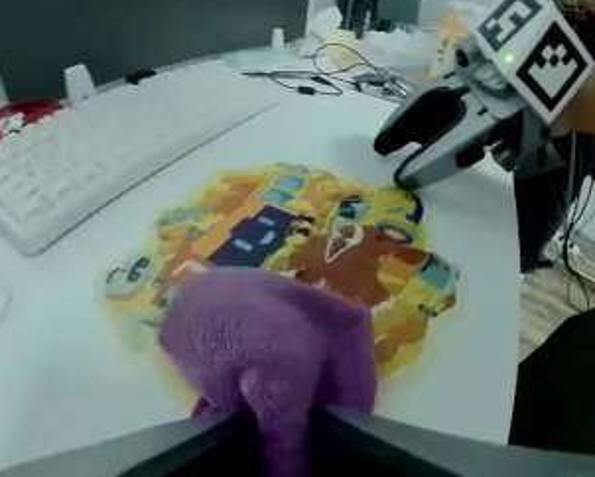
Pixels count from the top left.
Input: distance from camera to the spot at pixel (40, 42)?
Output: 278 millimeters
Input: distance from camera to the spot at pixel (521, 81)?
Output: 178 millimeters
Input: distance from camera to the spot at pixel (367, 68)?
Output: 596 millimeters
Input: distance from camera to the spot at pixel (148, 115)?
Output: 262 millimeters
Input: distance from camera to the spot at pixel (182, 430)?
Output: 70 millimeters
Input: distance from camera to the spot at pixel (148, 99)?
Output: 285 millimeters
